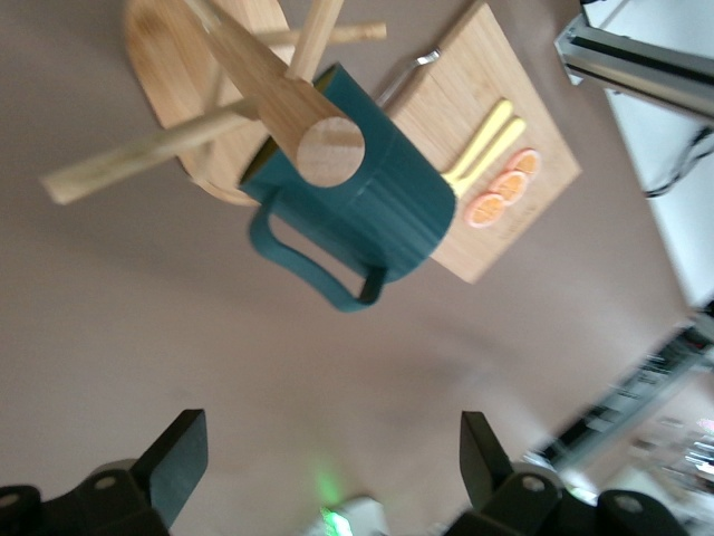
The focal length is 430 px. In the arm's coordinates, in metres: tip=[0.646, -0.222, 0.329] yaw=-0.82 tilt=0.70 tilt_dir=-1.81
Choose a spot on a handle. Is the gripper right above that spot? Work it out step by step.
Handle: pixel (263, 240)
Going straight down, the gripper lands at: (197, 144)
Offset right in the picture ≈ 0.001 m
Offset up in the picture ≈ 0.042 m, ignoring height (the point only appears below the landing spot because of the viewpoint)
Picture right, in the arm's axes = (cos(yaw), sin(yaw)) = (cos(-0.82), sin(-0.82)) = (0.682, -0.731)
Picture up, in the arm's axes = (-sin(yaw), cos(yaw)) = (0.731, 0.682)
Move = offset right * picture right + offset up * picture up = 0.001 * (0.682, -0.731) + 0.042 * (0.731, 0.682) = (0.031, 0.028) m
Target = tip + move = (0.646, -0.222) + (0.031, 0.028) = (0.677, -0.194) m
Distance to move = sqrt(0.031^2 + 0.028^2) = 0.042 m
Lined up (within 0.02 m)? 0.042 >= 0.02, so no
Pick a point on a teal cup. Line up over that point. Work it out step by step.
Teal cup: pixel (383, 220)
Going straight down, the gripper lands at: (197, 144)
Offset right in the picture ≈ 0.059 m
Offset up in the picture ≈ 0.041 m, ignoring height (the point only appears below the landing spot because of the viewpoint)
Picture right, in the arm's axes = (cos(yaw), sin(yaw)) = (cos(-0.82), sin(-0.82)) = (0.682, -0.731)
Picture up, in the arm's axes = (-sin(yaw), cos(yaw)) = (0.731, 0.682)
Move = offset right * picture right + offset up * picture up = 0.059 * (0.682, -0.731) + 0.041 * (0.731, 0.682) = (0.070, -0.015) m
Target = tip + move = (0.646, -0.222) + (0.070, -0.015) = (0.716, -0.237) m
Distance to move = sqrt(0.070^2 + (-0.015)^2) = 0.072 m
Lined up before the move (within 0.02 m)? 0.072 >= 0.02, so no
